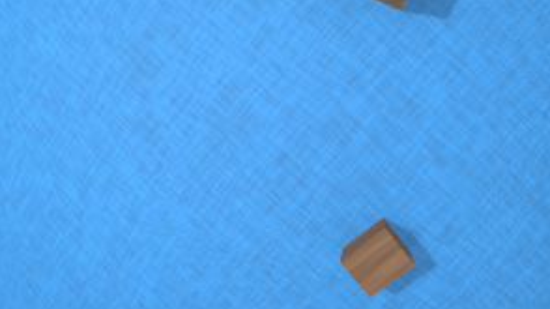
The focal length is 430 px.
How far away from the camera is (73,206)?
0.728 feet

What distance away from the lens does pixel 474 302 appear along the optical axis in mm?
179

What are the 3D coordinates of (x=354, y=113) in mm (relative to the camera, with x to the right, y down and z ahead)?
(35, -18, 186)

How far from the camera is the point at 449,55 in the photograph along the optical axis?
0.175 metres

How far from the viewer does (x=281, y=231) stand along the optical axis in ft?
0.645

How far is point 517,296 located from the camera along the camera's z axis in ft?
0.571

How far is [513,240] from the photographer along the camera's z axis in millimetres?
173

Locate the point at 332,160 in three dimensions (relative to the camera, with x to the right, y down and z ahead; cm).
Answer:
(2.5, 0.2, 18.9)

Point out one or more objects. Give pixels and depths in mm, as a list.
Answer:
- block [376,257]: 167 mm

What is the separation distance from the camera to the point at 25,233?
0.232m

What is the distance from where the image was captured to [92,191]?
218mm
